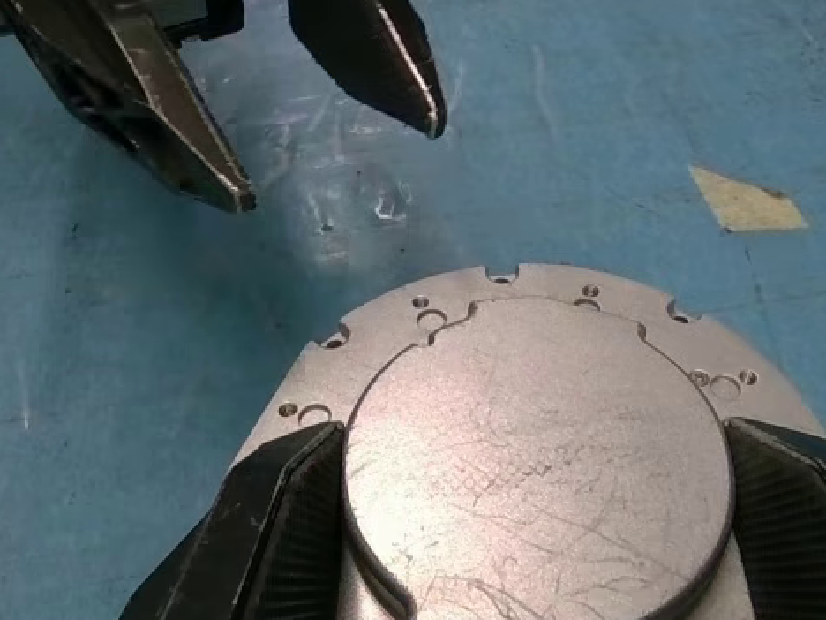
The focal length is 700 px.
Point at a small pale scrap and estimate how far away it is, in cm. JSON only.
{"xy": [742, 205], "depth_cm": 19.2}
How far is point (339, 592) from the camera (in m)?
0.091
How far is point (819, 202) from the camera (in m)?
0.193
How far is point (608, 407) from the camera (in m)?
0.100
